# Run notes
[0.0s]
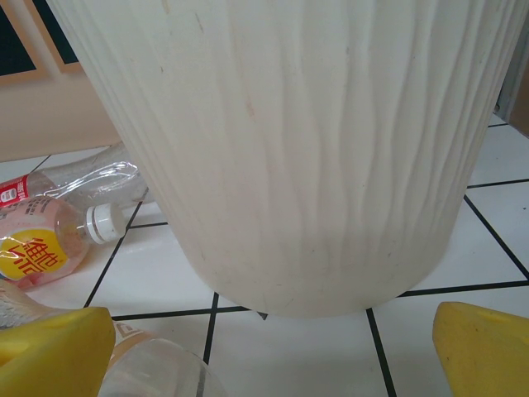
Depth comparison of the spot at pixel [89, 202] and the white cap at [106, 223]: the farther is the spot at pixel [89, 202].
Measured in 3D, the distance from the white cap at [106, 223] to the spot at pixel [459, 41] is 10 in.
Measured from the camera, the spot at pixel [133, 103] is 5 in away.
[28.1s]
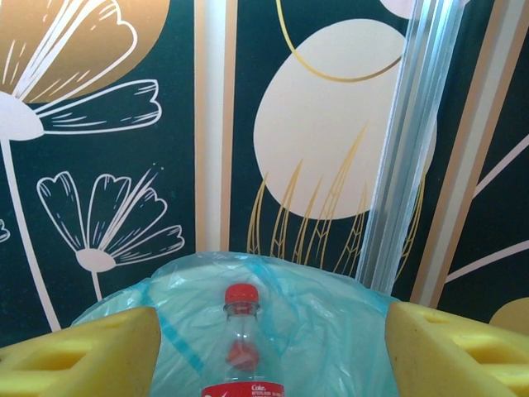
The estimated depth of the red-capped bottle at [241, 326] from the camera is 11 in.
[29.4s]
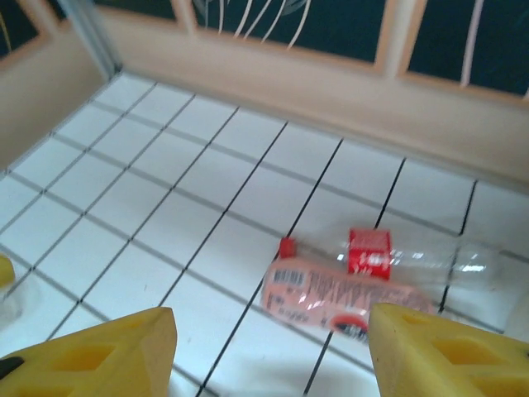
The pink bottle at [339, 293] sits 13 in from the camera.
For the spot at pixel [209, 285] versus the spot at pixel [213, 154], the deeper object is the spot at pixel [213, 154].
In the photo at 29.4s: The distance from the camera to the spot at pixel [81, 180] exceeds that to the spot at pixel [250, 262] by 5 in.
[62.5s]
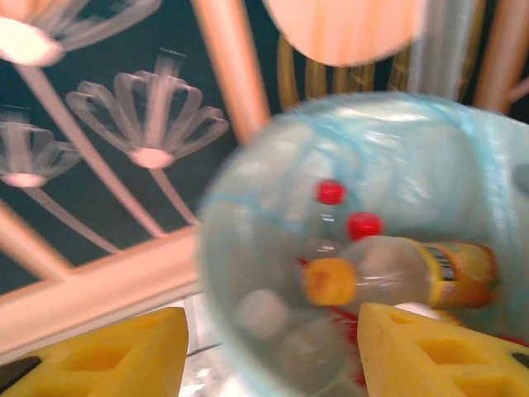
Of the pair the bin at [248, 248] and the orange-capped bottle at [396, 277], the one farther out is the bin.
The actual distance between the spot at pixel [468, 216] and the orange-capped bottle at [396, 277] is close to 5 in.
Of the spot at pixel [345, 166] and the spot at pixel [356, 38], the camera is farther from the spot at pixel [356, 38].
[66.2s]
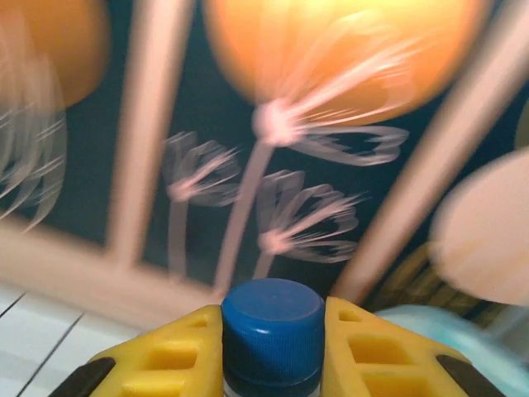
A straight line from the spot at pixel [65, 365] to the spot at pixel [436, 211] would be 22 in long.
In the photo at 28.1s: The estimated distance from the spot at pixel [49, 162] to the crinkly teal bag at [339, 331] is 13 in.
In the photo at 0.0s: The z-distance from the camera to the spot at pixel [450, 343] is 3 in.
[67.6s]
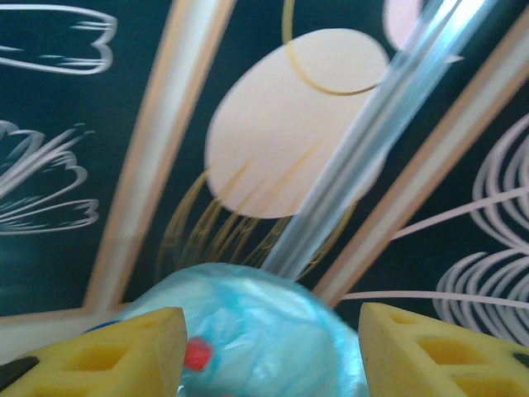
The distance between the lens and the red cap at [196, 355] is 12 in.
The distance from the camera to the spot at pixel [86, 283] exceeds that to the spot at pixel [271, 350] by 2 in.
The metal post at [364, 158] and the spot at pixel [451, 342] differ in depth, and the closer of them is the spot at pixel [451, 342].
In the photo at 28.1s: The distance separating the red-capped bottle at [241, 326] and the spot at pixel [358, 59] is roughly 13 in.
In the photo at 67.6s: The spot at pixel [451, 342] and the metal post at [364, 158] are 15 in apart.
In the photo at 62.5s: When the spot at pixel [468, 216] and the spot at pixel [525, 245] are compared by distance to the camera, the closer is the spot at pixel [525, 245].
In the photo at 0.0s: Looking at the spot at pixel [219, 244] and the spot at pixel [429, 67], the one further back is the spot at pixel [219, 244].
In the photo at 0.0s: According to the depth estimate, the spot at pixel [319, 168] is 5 in from the camera.
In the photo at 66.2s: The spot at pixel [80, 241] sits 20 in from the camera.
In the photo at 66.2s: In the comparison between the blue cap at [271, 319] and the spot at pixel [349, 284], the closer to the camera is the blue cap at [271, 319].
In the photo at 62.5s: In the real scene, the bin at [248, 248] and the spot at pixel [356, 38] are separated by 11 in, point to point.
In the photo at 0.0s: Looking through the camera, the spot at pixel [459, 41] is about 4 in away.
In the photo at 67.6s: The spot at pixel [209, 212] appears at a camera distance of 16 in.
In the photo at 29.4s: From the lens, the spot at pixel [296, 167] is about 20 in away.
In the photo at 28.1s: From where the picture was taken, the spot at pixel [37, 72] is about 11 in away.
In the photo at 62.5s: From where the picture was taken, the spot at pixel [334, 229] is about 13 in away.
